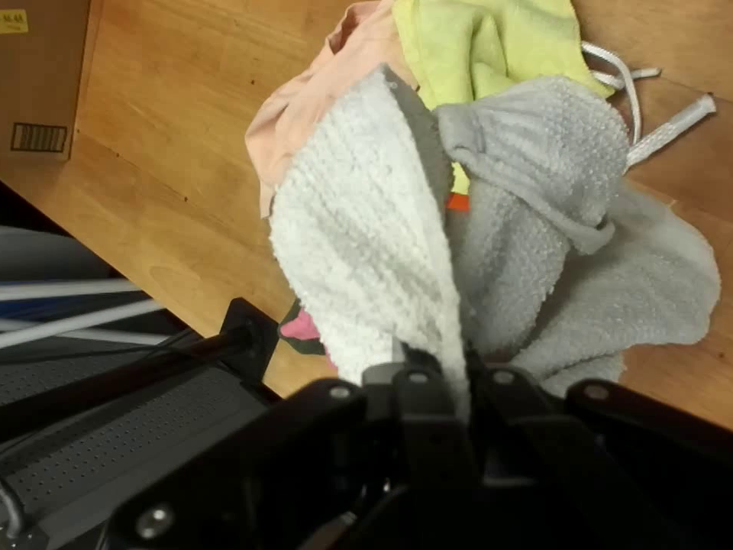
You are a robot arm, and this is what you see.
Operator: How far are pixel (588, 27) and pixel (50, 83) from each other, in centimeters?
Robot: 64
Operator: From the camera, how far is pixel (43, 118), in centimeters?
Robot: 72
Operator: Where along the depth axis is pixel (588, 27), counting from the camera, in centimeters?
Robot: 47
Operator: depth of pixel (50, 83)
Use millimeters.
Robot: 711
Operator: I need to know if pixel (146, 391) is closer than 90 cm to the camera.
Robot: no
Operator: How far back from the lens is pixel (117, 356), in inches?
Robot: 58
